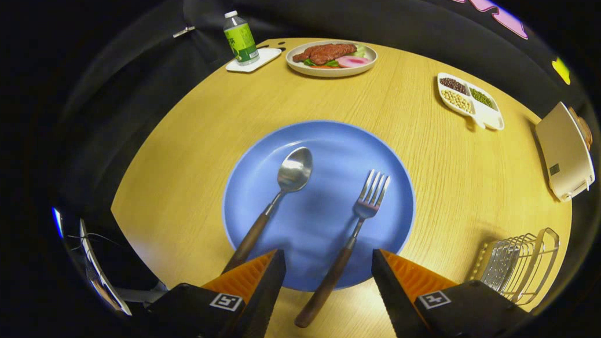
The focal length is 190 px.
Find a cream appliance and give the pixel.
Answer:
[564,150]

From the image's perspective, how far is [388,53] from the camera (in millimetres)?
386

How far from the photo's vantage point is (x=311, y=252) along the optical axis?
0.171 m

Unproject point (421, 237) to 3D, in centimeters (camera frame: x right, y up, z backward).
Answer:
(12.6, -8.3, -16.0)

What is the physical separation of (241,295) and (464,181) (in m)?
0.277

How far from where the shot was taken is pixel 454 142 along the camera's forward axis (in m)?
0.215

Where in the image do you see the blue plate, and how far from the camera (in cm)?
(325,139), 23.3 cm

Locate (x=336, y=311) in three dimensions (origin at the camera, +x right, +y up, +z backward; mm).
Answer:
(29, -164, -137)

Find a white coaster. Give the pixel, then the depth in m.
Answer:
(256, 61), 0.423 m

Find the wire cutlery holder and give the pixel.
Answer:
[519, 263]

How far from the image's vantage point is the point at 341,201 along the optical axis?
19.5 centimetres

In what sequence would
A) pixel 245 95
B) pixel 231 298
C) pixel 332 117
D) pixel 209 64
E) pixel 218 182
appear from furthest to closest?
1. pixel 209 64
2. pixel 245 95
3. pixel 332 117
4. pixel 218 182
5. pixel 231 298

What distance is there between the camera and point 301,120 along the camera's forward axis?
0.902 feet

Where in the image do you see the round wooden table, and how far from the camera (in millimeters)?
(458, 173), 188 millimeters

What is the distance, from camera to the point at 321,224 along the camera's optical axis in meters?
0.186

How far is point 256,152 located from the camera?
0.730ft

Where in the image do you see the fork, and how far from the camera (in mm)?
(368, 208), 183 mm

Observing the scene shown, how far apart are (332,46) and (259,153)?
361mm

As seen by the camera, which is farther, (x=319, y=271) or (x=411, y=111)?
(x=411, y=111)

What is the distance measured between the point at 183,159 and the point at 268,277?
27.4 centimetres

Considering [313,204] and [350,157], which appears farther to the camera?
[350,157]

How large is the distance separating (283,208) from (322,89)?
0.809ft

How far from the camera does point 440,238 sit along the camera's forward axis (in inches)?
6.03
